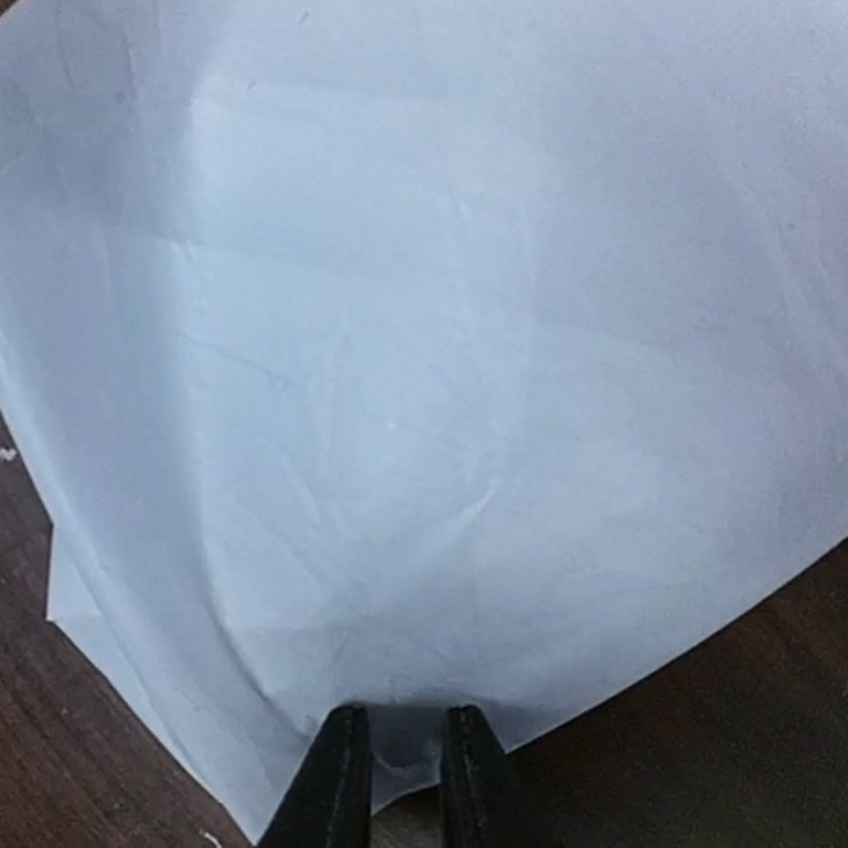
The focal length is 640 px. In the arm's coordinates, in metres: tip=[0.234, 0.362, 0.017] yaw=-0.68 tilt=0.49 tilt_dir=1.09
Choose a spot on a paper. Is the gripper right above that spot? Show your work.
Paper: pixel (442, 322)
Where the gripper would land: (408, 720)
Gap right in the image ≈ 0.007 m
Gap up in the image ≈ 0.066 m
Image right, in the arm's axes = (cos(yaw), sin(yaw)) = (cos(-0.68), sin(-0.68)) = (0.778, -0.629)
Image up, in the arm's axes = (-sin(yaw), cos(yaw)) = (0.629, 0.778)
Move = gap right · image right + gap up · image up = 0.007 · (0.778, -0.629) + 0.066 · (0.629, 0.778) = (0.047, 0.047) m
Target = tip + move = (0.234, 0.362) + (0.047, 0.047) = (0.281, 0.409) m
Distance to move = √(0.047² + 0.047²) = 0.066 m
Lined up (within 0.02 m)? 0.066 ≥ 0.02, so no
